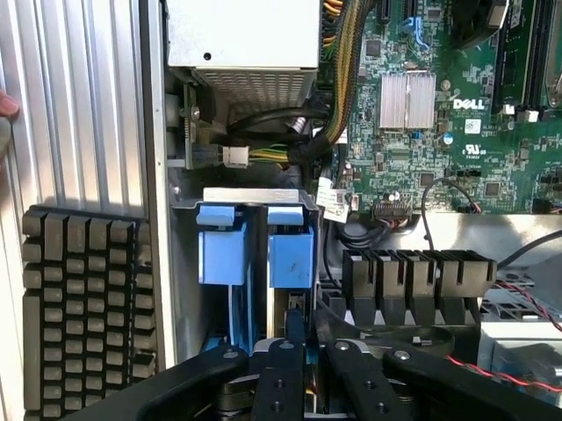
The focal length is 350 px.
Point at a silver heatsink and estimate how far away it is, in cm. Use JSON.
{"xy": [407, 103], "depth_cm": 28.0}
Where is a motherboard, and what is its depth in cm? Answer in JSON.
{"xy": [469, 114], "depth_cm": 28.9}
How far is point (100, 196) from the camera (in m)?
0.321
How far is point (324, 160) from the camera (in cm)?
24.4
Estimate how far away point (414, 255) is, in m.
0.251
